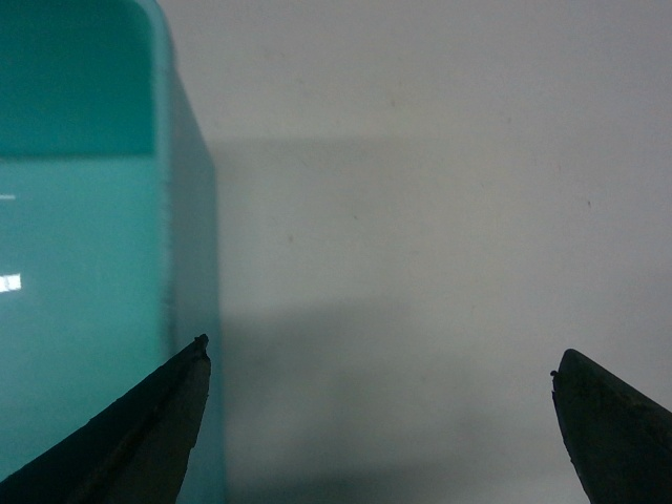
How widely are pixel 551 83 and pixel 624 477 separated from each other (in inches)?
7.93

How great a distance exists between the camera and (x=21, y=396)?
18.5 cm

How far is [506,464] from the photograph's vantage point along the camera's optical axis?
19.7cm

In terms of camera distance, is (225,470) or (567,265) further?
(567,265)

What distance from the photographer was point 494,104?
8.43 inches

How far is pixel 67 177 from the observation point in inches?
7.60

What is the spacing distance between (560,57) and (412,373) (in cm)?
18.1

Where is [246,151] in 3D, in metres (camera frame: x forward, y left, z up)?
(0.200, 0.046, 0.052)

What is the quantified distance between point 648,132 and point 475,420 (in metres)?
0.175

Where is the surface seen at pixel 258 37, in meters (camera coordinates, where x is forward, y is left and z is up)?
(0.207, 0.042, 0.110)

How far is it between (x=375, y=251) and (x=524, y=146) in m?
0.095

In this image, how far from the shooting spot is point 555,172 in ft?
0.701

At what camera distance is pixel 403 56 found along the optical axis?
8.35 inches

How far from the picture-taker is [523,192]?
21.1 centimetres

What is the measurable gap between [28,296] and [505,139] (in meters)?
0.239

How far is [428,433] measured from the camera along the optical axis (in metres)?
0.197

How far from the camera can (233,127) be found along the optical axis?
0.201 metres

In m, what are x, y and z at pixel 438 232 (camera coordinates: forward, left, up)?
(0.206, -0.046, 0.014)

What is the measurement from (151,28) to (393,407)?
172 millimetres
